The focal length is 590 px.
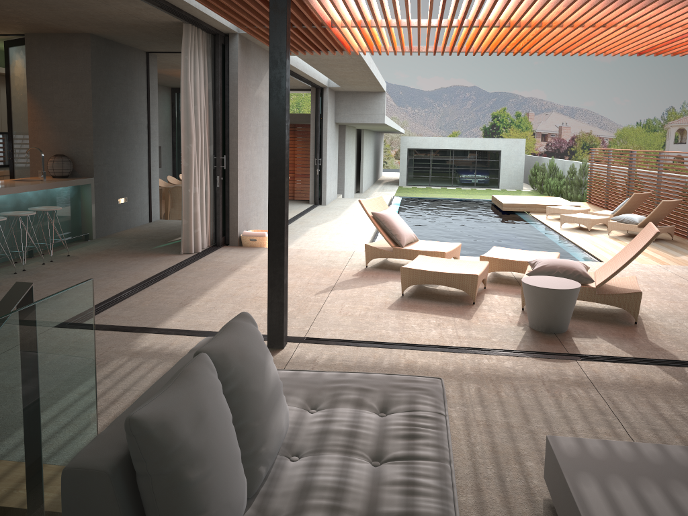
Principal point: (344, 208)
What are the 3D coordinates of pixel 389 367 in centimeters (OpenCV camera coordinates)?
(31, 108, 402)

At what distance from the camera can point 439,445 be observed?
2.21 meters

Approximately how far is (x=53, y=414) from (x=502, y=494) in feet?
6.10

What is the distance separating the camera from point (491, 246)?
421 inches

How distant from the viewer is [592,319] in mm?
5295

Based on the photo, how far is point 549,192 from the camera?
28084 millimetres

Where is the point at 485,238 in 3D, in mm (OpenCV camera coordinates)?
(2737, 594, 11492)

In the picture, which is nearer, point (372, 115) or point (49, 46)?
point (49, 46)

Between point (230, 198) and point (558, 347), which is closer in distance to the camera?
point (558, 347)

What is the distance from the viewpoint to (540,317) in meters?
4.88

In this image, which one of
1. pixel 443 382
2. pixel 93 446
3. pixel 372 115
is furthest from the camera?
pixel 372 115

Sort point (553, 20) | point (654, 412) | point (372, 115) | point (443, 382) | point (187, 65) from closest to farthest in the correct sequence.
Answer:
point (443, 382), point (654, 412), point (553, 20), point (187, 65), point (372, 115)

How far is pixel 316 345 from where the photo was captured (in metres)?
4.43

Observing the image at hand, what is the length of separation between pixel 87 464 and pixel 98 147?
805 centimetres

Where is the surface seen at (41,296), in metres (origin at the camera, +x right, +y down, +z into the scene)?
(-2.85, 0.83, 5.59)

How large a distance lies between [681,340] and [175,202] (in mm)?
9237

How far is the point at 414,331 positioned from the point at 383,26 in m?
3.53

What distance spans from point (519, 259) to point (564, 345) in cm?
207

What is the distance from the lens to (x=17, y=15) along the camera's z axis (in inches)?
286

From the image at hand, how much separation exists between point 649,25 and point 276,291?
494cm

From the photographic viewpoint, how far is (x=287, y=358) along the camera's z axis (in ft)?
13.6

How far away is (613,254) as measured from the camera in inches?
396

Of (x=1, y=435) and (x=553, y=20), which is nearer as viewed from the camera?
(x=1, y=435)
